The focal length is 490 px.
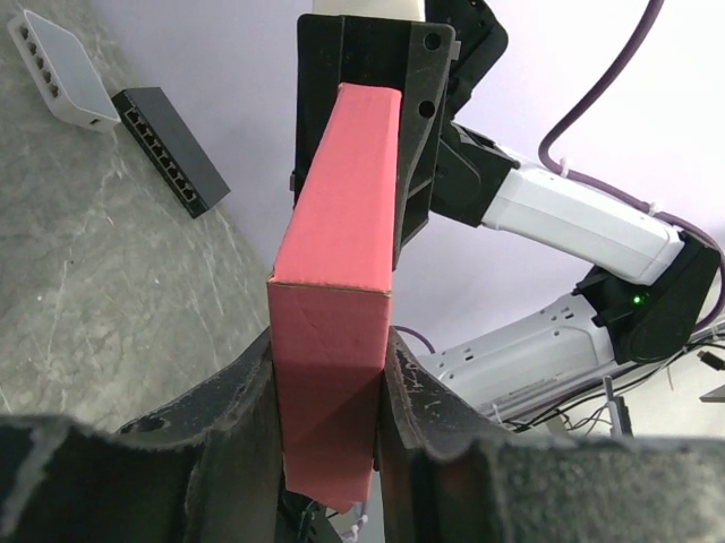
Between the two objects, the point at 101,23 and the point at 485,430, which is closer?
the point at 485,430

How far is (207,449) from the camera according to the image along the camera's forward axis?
0.200ft

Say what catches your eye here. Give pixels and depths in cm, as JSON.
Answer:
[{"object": "box", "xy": [341, 249], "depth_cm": 10.6}]

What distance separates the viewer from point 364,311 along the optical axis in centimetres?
10.1

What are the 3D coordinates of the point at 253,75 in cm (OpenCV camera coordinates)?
(-15.5, -27.8, 69.0)

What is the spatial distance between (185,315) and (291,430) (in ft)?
1.25

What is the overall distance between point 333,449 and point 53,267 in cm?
31.2

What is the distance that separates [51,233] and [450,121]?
30.7cm

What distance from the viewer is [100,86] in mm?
490

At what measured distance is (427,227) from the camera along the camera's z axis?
754 mm

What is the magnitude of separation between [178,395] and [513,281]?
55.1 centimetres

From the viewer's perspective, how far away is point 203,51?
682 millimetres

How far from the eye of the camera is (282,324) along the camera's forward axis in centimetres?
10.3

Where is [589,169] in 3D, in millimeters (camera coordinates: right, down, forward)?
(350, -158, 757)

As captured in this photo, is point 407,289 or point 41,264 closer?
point 41,264

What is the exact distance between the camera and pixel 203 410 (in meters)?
0.08

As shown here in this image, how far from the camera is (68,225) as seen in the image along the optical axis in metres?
0.38

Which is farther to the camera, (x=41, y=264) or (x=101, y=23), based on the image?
(x=101, y=23)
